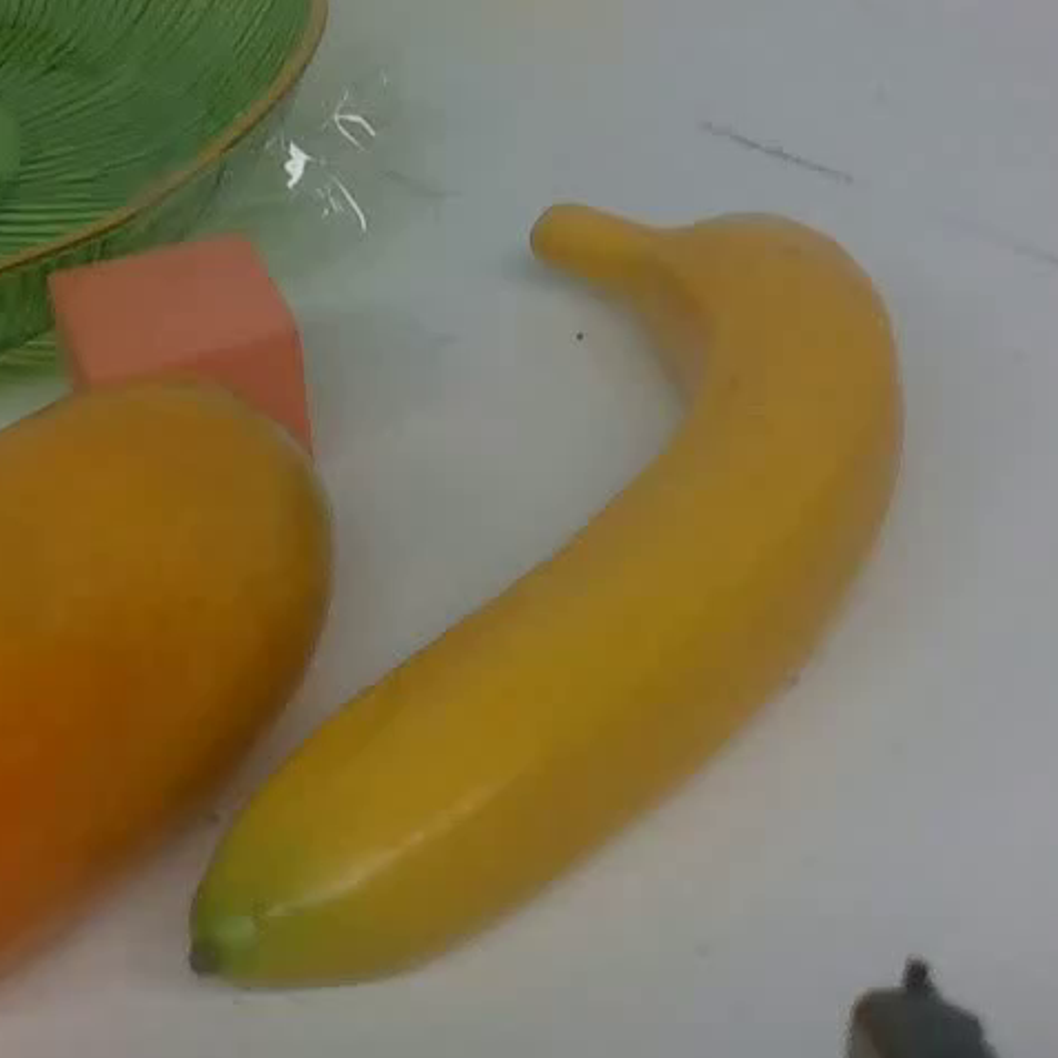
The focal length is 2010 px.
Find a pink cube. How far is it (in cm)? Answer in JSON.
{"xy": [171, 311], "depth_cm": 33.3}
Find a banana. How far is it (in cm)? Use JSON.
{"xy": [535, 728], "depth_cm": 26.7}
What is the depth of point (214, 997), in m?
0.272
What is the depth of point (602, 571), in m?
0.286
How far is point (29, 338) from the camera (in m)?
0.368
